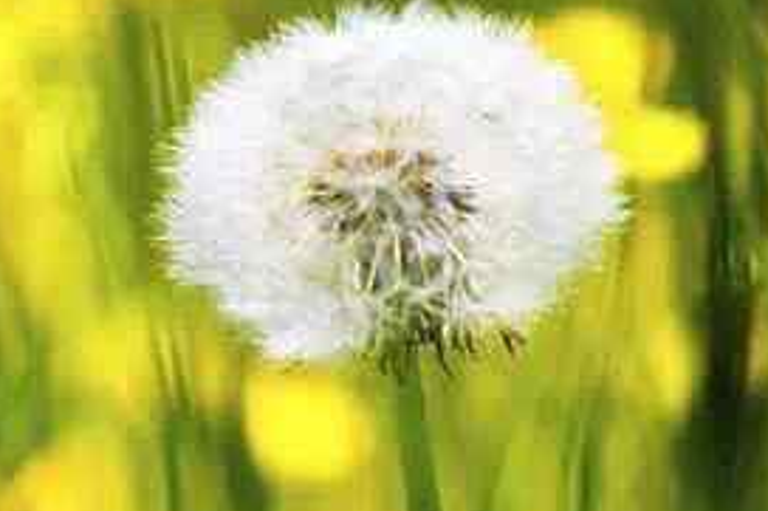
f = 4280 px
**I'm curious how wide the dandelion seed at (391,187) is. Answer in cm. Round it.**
Just about 5 cm.

